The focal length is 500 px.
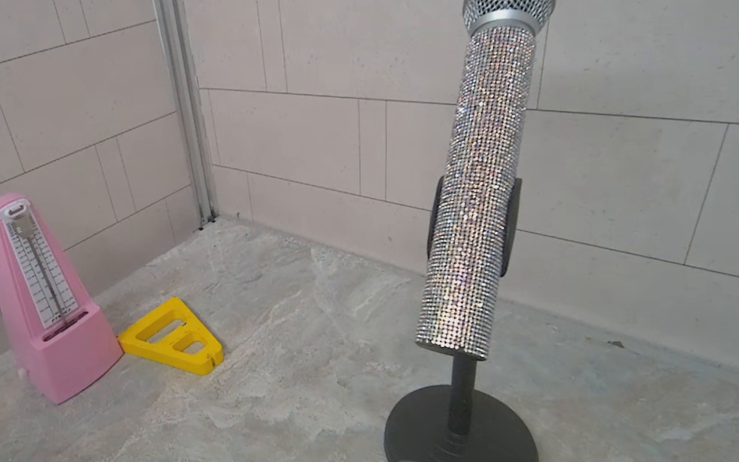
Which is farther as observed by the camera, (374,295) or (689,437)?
(374,295)

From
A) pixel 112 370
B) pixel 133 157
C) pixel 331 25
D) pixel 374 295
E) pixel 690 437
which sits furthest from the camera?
pixel 133 157

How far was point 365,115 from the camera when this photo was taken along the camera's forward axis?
60.8 cm

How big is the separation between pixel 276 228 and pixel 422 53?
0.338m

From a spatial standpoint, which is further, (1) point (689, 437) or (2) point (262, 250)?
(2) point (262, 250)

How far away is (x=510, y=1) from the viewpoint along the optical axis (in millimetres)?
333

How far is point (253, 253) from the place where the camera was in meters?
0.721

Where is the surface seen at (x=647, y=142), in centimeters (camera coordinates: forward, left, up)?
(49.9, -21.7, 6.7)

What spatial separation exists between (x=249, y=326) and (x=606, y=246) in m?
0.366

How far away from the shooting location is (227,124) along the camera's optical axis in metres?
0.736

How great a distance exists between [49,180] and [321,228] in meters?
0.387

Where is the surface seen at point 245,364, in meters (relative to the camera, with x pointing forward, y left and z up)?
(0.534, 0.136, -0.137)

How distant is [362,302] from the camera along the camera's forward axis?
24.63 inches

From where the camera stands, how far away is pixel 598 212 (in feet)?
1.769

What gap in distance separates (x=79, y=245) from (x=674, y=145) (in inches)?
27.17

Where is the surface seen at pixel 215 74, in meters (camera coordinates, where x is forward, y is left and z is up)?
(0.709, 0.225, 0.212)

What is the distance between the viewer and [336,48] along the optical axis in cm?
59.0

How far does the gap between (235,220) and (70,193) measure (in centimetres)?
26.8

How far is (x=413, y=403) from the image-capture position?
473 millimetres

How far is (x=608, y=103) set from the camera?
498 mm

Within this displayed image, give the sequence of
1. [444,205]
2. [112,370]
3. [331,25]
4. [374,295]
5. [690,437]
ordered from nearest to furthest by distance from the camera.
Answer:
[444,205] < [690,437] < [112,370] < [331,25] < [374,295]

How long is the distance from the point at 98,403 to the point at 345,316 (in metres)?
0.293

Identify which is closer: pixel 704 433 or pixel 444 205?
pixel 444 205
